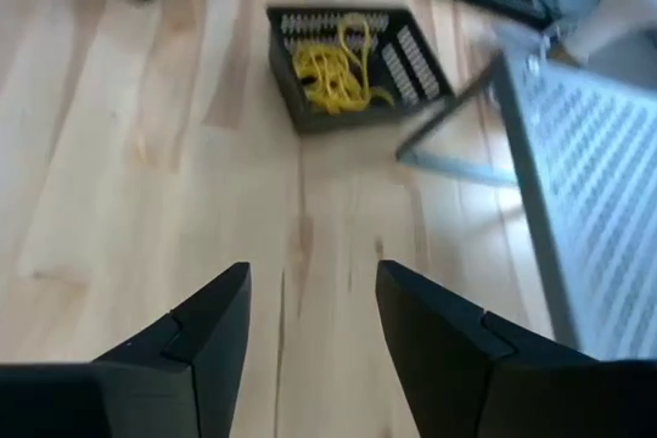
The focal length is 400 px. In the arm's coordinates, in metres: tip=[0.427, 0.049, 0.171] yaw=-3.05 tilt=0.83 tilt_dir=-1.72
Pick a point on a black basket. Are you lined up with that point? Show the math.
Black basket: pixel (404, 68)
Spot straight below the gripper: (232, 356)
Offset right in the image ≈ 0.148 m
Offset up in the image ≈ 0.268 m
Image right, in the arm's axes = (cos(yaw), sin(yaw)) = (cos(-3.05), sin(-3.05)) = (-0.996, -0.091)
Image up, in the arm's axes = (-sin(yaw), cos(yaw)) = (0.091, -0.996)
Move = offset right · image right + offset up · image up = 0.148 · (-0.996, -0.091) + 0.268 · (0.091, -0.996) = (-0.123, -0.280) m
Goal = tip + move = (0.427, 0.049) + (-0.123, -0.280) = (0.304, -0.231) m
Length of the move = √((-0.123)² + (-0.280)²) = 0.306 m
Lined up (within 0.02 m)? 0.306 ≥ 0.02, so no
